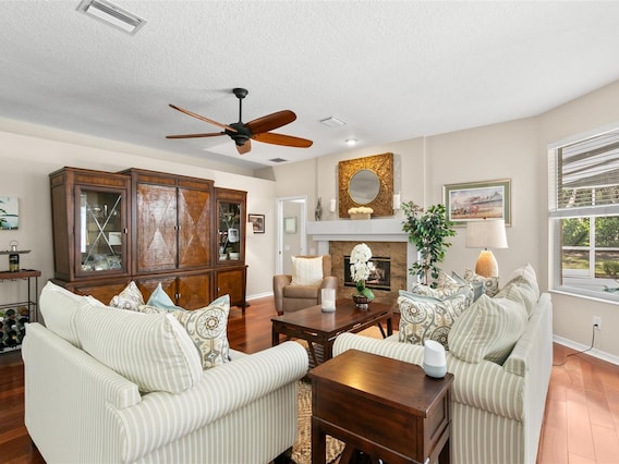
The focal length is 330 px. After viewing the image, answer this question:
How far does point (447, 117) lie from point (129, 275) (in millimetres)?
4337

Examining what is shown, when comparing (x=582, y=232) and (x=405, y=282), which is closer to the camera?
(x=582, y=232)

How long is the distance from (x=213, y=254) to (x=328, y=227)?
1945 mm

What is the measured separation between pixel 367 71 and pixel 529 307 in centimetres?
220

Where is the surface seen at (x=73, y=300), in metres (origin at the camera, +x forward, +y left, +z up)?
(1.77, 1.26, -0.36)

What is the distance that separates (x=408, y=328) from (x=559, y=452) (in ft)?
3.72

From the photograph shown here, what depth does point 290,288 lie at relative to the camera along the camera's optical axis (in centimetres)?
457

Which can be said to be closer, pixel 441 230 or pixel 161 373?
pixel 161 373

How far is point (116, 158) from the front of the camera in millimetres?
4579

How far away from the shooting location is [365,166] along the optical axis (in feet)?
17.6

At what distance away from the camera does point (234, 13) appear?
6.87 feet

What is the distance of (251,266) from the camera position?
20.5 ft

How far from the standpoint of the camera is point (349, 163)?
555 cm

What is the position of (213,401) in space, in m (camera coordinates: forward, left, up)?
(1.35, 0.39, -0.69)

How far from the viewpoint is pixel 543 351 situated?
6.93ft

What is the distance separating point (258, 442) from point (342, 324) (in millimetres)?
1311

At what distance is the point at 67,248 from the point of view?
3.66m

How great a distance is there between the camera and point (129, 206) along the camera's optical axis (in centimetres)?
408

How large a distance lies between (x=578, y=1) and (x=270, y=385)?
285 cm

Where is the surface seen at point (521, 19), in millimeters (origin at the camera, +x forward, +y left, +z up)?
(2153, -1394, 1400)

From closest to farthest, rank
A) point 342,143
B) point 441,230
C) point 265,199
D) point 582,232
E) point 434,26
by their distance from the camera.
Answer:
point 434,26, point 582,232, point 441,230, point 342,143, point 265,199

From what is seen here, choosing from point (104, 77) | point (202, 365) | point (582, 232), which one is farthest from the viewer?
point (582, 232)

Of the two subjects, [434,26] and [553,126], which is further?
[553,126]
